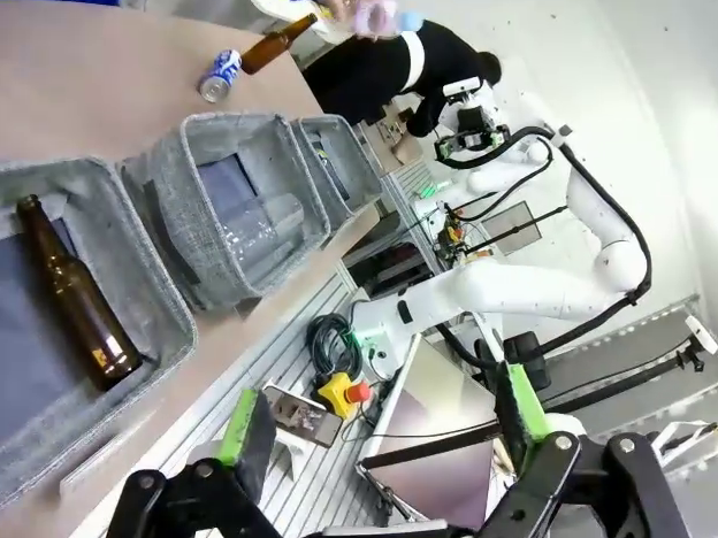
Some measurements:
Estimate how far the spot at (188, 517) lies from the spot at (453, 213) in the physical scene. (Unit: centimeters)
240.2 centimeters.
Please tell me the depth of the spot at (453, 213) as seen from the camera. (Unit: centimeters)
237.8 centimeters.
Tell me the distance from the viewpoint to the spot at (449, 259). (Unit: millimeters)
2224 millimeters.
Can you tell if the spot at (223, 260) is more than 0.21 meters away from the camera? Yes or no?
Yes.
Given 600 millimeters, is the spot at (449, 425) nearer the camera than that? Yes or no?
No.
